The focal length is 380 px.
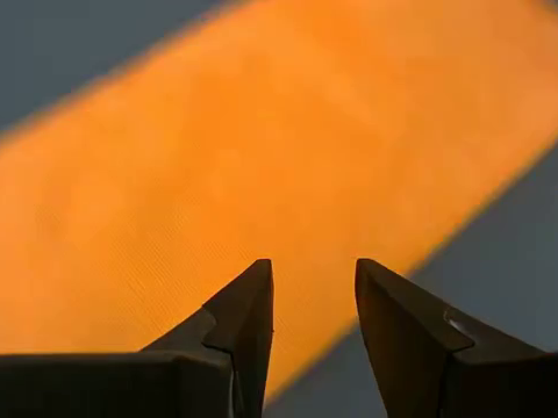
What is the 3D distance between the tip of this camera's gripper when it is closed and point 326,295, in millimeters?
64

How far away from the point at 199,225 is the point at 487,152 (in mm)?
147

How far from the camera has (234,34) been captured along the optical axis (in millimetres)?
188

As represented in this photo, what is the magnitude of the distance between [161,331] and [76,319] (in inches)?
1.39

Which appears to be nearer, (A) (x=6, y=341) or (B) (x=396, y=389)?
(B) (x=396, y=389)

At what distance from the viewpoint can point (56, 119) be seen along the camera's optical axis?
0.560 ft

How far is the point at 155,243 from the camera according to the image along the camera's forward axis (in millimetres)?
165

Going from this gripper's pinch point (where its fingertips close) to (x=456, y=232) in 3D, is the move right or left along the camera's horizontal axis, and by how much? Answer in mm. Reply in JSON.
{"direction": "right", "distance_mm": 78}

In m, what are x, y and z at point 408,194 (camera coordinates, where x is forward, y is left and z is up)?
(0.182, -0.063, 0.007)

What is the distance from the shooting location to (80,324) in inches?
6.13

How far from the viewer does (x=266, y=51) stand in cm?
18.8

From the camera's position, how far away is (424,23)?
20.1 centimetres

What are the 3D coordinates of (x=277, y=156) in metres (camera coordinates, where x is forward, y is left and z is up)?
(0.179, 0.001, 0.025)

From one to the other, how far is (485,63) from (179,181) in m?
0.17

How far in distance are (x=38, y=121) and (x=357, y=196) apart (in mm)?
151

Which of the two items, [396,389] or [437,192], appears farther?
[437,192]

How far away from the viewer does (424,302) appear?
0.250ft

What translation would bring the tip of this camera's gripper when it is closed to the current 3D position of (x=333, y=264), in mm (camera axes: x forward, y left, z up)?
(63, -15, -5)

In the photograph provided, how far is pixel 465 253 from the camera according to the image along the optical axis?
185 millimetres

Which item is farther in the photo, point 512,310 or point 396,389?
point 512,310

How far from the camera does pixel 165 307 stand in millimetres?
161

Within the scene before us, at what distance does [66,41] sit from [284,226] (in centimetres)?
14.2

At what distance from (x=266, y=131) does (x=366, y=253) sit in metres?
0.07

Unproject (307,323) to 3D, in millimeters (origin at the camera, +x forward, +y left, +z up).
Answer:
(167, -13, -51)

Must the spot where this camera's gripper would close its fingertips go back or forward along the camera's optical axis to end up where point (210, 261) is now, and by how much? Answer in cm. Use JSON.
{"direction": "forward", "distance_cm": 5.7}
